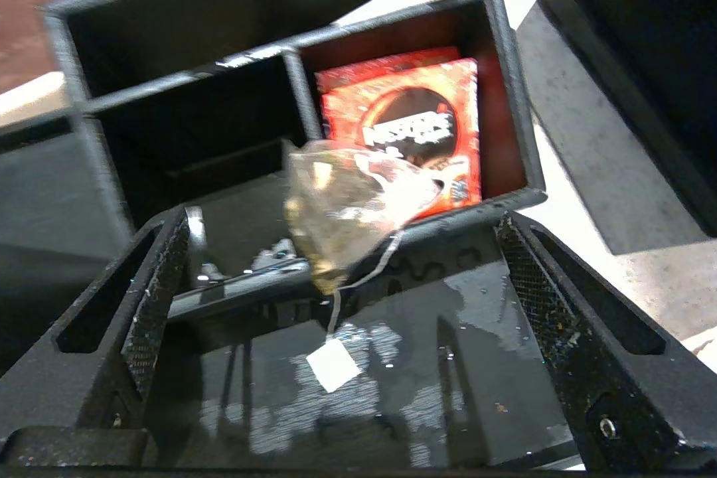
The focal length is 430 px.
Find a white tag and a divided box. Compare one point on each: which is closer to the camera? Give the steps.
White tag: pixel (332, 363), depth ≈ 21.6 cm
Divided box: pixel (518, 119), depth ≈ 16.6 cm
Comparison: 16.6 < 21.6
Closer: divided box
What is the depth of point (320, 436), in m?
0.21
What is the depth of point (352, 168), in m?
0.14
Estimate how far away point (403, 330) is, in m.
0.22
